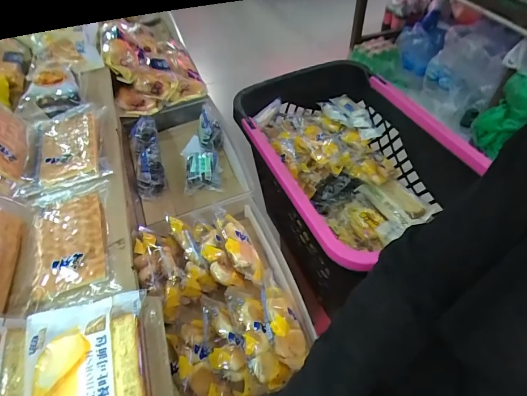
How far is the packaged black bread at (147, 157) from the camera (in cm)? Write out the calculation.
Opposite edges: (140, 117), (154, 196)
True size ≈ 16.3 cm
Size in pixels = sqrt((154 - 140)^2 + (196 - 117)^2) = 80 px
Focal length ≈ 340 px
Distance from the camera = focal length * true size / size in pixels = 340 * 16.3 / 80 = 69.3 cm
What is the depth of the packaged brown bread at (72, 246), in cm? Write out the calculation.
Opposite edges: (102, 184), (31, 308)
True size ≈ 16.2 cm
Size in pixels = sqrt((102 - 31)^2 + (308 - 184)^2) = 143 px
Distance from the camera = focal length * true size / size in pixels = 340 * 16.2 / 143 = 38.5 cm
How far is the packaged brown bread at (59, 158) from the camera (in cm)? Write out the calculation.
Opposite edges: (104, 107), (19, 197)
True size ≈ 17.3 cm
Size in pixels = sqrt((104 - 19)^2 + (197 - 107)^2) = 124 px
Distance from the camera = focal length * true size / size in pixels = 340 * 17.3 / 124 = 47.4 cm
